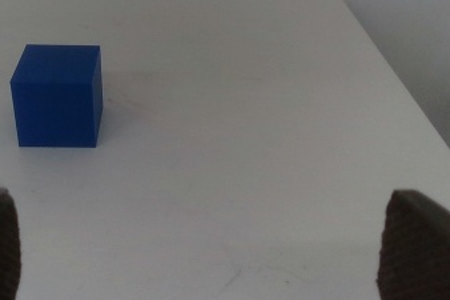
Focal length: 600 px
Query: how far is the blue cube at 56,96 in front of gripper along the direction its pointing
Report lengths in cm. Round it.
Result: 25 cm from the fingertips.
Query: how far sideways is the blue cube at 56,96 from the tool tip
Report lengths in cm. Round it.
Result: 8 cm left or so.
